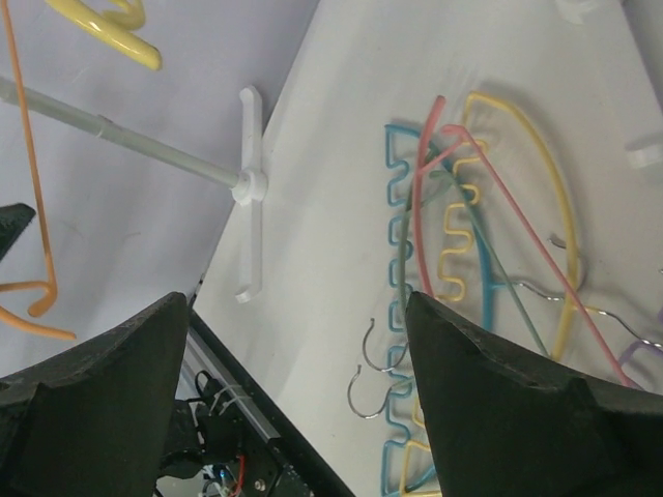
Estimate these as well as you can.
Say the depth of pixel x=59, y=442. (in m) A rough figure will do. About 0.07 m.
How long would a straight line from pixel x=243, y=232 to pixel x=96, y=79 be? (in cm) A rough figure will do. About 31 cm.
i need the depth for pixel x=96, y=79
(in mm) About 617 mm.
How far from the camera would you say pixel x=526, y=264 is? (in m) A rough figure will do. About 0.41 m.
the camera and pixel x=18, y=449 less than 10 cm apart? Yep.
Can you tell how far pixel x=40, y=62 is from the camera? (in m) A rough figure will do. About 0.57 m.
